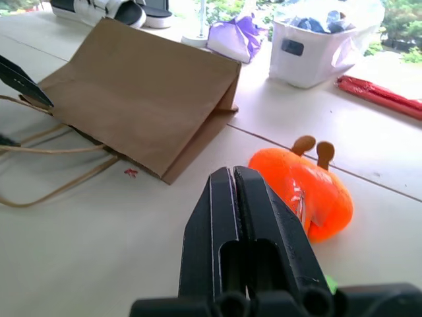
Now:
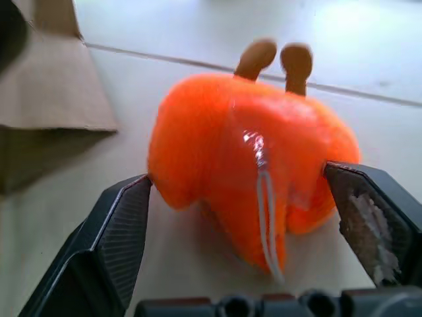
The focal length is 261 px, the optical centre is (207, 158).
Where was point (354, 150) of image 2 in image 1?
[349, 200]
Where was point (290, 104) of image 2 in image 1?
[320, 170]
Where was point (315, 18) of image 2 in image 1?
[339, 124]
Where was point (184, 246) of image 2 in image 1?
hidden
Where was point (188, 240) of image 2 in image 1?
hidden
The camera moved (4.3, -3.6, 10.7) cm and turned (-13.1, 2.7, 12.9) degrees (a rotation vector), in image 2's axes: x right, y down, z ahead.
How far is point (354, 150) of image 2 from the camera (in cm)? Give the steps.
In image 1: (349, 200)
Lens distortion: small
With the camera's turn undone = (349, 200) rotated by (13.1, -2.7, -12.9) degrees = (333, 109)
Disparity in y = 109 - 150 = -41 px
Pixels from centre = 109 - 158 = -49 px
Depth = (focal length * move down - pixels from centre * move ahead) / disparity = (261 * (-3.6) - (-49) * 10.7) / (-41) = (-939.6 - (-524.3)) / (-41) = -415.3 / (-41) = 10.1 cm
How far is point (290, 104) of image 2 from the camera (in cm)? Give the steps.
In image 1: (320, 170)
Lens distortion: small
With the camera's turn undone = (320, 170) rotated by (13.1, -2.7, -12.9) degrees = (302, 86)
Disparity in y = 86 - 104 = -18 px
Pixels from centre = 86 - 158 = -72 px
Depth = (focal length * move down - pixels from centre * move ahead) / disparity = (261 * (-3.6) - (-72) * 10.7) / (-18) = (-939.6 - (-770.4)) / (-18) = -169.2 / (-18) = 9.4 cm
